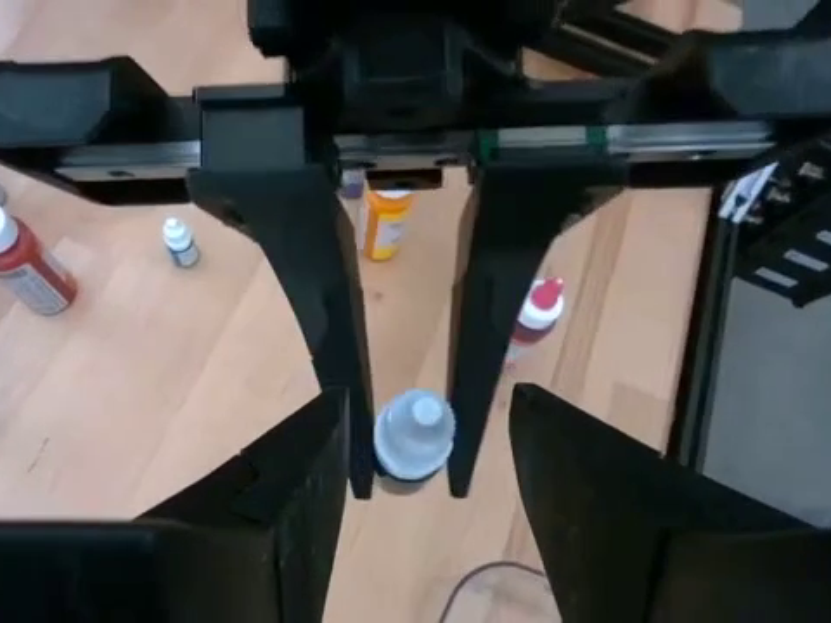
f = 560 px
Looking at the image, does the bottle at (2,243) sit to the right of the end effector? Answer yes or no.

no

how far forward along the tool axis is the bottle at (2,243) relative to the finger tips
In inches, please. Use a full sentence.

The bottle at (2,243) lies ahead of the gripper tips, along the gripper axis, by 8.3 in.

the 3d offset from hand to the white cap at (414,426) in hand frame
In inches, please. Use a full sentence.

In the tool frame, the white cap at (414,426) is offset from the fingertips by 0.1 in left, 0.2 in down and 0.1 in forward.

